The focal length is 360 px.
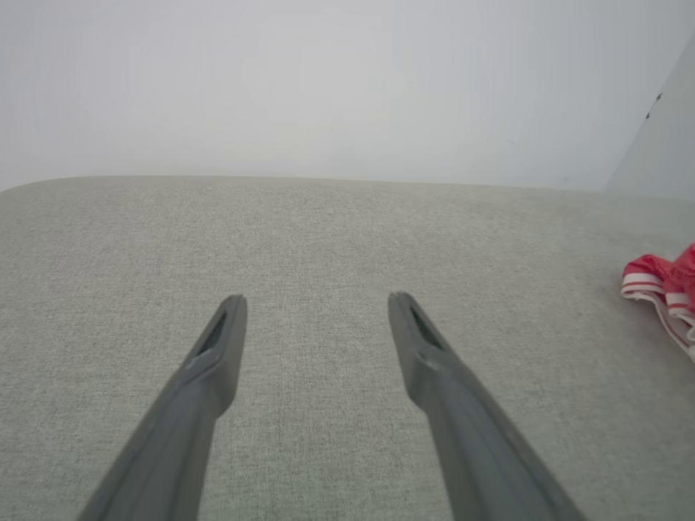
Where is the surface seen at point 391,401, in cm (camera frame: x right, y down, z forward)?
(2.5, 8.0, 20.9)

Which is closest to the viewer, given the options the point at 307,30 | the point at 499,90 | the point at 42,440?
the point at 42,440

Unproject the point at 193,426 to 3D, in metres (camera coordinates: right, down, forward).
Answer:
(-0.029, 0.031, 0.066)

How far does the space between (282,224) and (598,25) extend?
0.61 metres

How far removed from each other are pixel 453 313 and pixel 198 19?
490 millimetres

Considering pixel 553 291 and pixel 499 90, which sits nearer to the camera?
pixel 553 291

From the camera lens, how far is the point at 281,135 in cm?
56.7

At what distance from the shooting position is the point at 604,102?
2.110 ft

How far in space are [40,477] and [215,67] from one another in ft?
1.67

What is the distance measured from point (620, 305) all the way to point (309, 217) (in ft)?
0.89

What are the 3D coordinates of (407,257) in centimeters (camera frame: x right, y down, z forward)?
(5.1, -0.4, 31.2)

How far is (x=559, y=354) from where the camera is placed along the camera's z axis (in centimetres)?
25.0

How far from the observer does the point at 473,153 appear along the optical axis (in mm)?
656

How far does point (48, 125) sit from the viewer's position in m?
0.48

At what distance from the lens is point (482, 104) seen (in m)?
0.60

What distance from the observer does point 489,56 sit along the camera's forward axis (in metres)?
0.56

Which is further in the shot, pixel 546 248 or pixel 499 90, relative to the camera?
pixel 499 90

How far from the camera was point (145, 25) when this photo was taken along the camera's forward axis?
440 millimetres

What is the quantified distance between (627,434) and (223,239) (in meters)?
0.31

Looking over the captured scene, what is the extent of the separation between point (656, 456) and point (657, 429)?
0.060 feet

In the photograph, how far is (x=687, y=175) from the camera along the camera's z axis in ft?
2.52

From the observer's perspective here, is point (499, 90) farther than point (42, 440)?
Yes

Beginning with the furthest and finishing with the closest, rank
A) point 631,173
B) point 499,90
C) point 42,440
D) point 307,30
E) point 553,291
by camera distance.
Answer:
point 631,173 > point 499,90 > point 307,30 > point 553,291 > point 42,440
